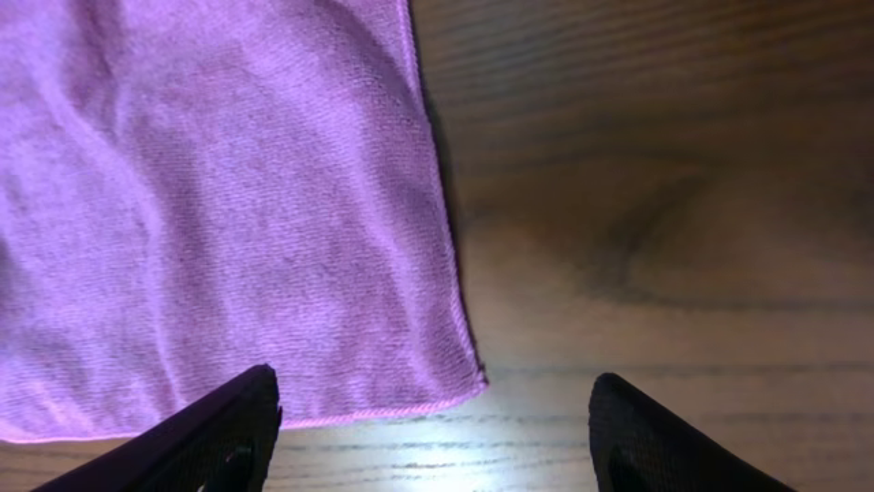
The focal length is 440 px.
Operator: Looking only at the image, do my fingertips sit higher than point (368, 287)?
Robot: No
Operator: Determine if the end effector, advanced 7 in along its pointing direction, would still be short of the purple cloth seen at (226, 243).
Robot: No
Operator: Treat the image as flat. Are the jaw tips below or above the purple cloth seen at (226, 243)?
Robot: Below
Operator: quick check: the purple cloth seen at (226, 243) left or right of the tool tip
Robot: Left
